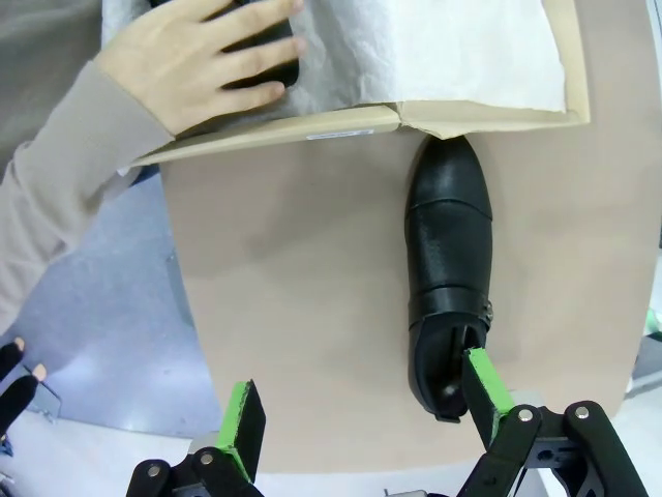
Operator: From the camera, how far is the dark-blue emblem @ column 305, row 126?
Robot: Can't see any dark-blue emblem.
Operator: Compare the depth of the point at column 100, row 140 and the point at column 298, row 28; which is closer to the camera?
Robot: The point at column 100, row 140.
